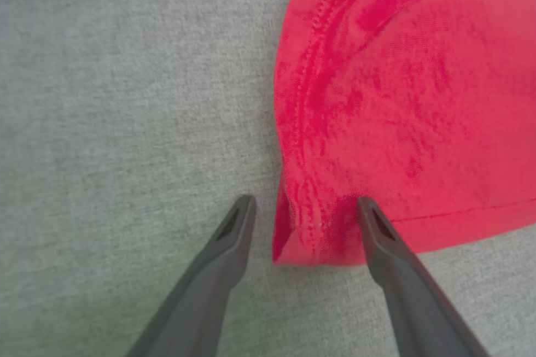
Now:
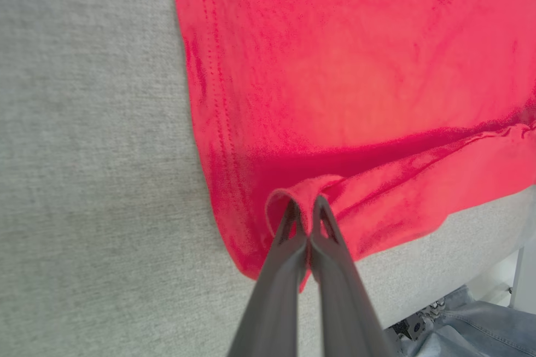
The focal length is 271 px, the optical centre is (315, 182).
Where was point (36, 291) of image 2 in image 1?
out of view
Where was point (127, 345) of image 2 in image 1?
out of view
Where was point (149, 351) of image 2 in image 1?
out of view
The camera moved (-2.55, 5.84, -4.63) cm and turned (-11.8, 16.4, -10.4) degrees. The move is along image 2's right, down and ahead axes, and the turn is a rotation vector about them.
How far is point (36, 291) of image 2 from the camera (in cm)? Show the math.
Same point in image 1: out of view, so can't triangulate
Depth by eye ~ 11.1 cm
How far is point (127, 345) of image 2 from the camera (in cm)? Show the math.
Same point in image 1: out of view, so can't triangulate
Depth by eye ~ 13.6 cm
